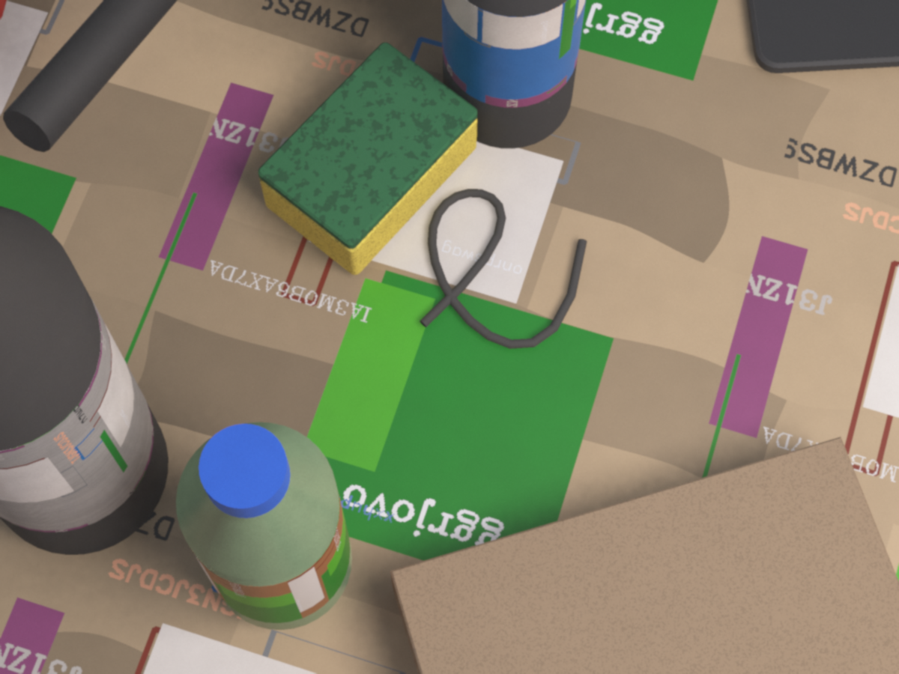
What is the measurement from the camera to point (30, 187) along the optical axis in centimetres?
77.7

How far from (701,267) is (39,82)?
0.30 meters

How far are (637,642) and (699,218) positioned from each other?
0.20m

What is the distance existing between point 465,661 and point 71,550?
0.567 ft

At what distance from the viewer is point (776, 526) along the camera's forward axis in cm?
68.5

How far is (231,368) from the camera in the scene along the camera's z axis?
29.37 inches

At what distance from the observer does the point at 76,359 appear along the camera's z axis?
56.2cm

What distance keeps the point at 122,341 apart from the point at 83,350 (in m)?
0.18

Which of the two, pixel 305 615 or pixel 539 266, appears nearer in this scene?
pixel 305 615

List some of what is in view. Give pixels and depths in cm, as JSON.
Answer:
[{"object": "sponge", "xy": [369, 157], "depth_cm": 74.2}]

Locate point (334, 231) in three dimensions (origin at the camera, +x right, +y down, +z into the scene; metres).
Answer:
(-0.049, -0.045, 0.729)

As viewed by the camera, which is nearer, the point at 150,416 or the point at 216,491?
the point at 216,491

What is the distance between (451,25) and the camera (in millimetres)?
710

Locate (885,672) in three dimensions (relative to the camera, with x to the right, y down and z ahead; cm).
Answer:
(16.9, 13.0, 66.4)

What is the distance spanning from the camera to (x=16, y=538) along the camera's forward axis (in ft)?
2.36

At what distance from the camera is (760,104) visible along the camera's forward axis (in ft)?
2.59

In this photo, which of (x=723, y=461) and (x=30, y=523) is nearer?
(x=30, y=523)

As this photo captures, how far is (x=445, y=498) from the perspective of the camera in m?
0.73
